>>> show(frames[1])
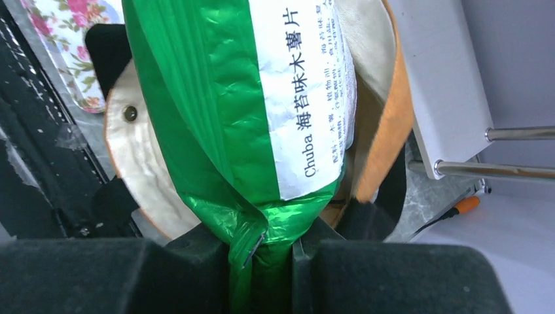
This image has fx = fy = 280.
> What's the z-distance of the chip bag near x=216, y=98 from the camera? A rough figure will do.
3 inches
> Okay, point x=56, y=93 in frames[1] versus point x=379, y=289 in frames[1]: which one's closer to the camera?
Point x=379, y=289 in frames[1]
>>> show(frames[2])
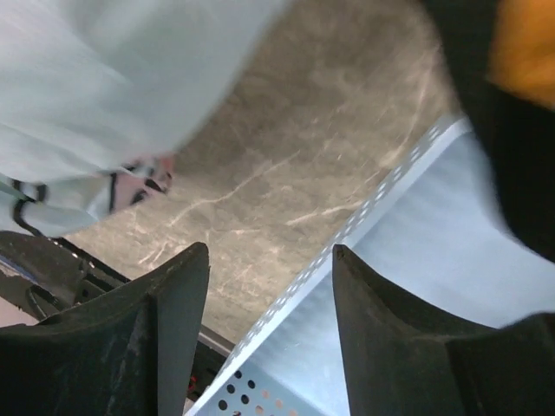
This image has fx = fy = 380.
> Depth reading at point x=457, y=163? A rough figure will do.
9 inches
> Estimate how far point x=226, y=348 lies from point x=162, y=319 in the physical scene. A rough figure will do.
11 inches
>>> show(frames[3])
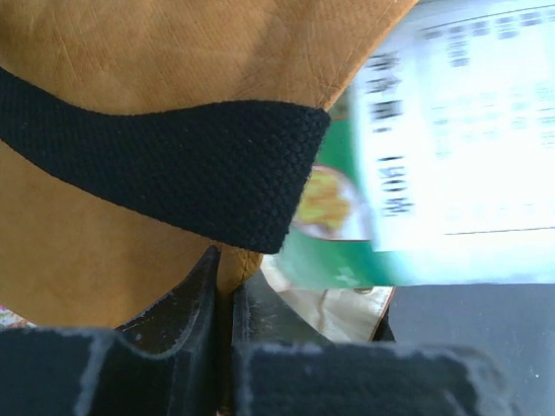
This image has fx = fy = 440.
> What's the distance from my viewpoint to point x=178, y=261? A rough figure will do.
6 inches
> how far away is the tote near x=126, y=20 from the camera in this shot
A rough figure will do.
5 inches
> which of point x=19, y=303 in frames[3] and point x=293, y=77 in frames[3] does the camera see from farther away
Point x=19, y=303 in frames[3]
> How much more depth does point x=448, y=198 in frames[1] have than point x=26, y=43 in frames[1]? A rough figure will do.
12 inches
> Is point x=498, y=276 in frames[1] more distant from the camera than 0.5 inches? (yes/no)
Yes
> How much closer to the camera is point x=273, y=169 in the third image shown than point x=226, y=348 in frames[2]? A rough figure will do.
10 inches
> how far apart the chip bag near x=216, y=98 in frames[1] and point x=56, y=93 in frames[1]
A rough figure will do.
16 inches
